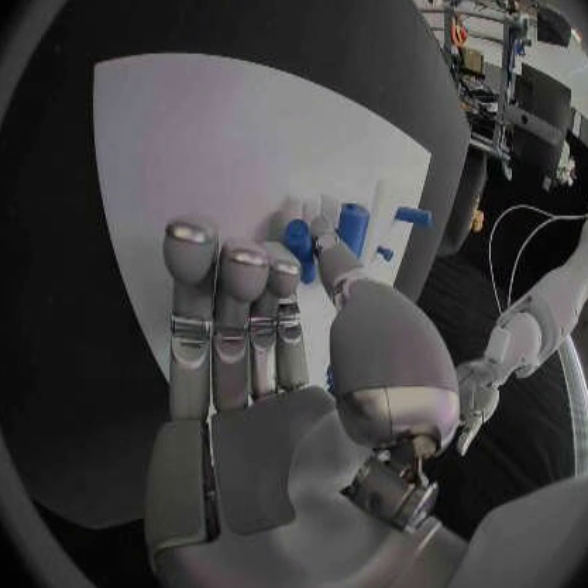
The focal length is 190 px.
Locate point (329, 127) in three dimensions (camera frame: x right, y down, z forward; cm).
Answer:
(2.4, -9.5, 11.2)

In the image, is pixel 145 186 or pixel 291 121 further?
pixel 291 121

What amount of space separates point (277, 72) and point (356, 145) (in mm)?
83

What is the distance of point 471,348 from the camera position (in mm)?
1056

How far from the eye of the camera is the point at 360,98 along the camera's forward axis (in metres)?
0.116

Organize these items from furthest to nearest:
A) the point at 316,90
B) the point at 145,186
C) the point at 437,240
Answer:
the point at 437,240 → the point at 316,90 → the point at 145,186

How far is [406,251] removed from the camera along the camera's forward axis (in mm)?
328

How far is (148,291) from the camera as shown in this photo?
0.094 m

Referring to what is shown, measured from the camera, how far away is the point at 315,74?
90mm

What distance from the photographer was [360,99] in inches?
4.61

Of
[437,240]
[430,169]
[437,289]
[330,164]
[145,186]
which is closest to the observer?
[145,186]

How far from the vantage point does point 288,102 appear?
90 millimetres

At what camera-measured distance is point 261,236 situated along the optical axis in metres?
0.125

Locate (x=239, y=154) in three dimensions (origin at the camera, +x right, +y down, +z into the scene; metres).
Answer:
(-0.031, -0.062, 0.092)

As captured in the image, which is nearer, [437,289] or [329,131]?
[329,131]

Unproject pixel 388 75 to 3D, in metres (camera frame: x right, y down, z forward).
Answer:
(0.087, -0.165, 0.116)

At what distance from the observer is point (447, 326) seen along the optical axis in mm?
1207

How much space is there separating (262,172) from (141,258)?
0.266 feet

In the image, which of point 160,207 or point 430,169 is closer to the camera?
point 160,207

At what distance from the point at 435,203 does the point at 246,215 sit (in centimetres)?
42.6

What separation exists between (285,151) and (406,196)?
20.1 centimetres

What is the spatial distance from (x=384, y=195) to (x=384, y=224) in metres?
0.035

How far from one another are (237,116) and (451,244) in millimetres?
1506
